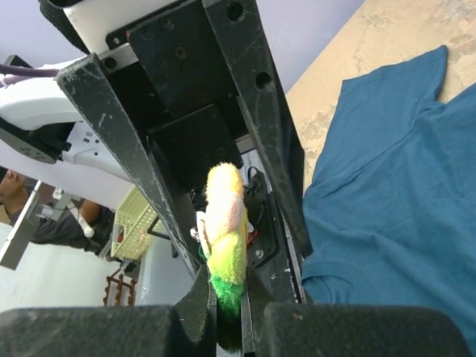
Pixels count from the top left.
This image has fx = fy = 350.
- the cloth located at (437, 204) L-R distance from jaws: 20.8cm right.
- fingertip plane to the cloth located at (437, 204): 15.7cm.
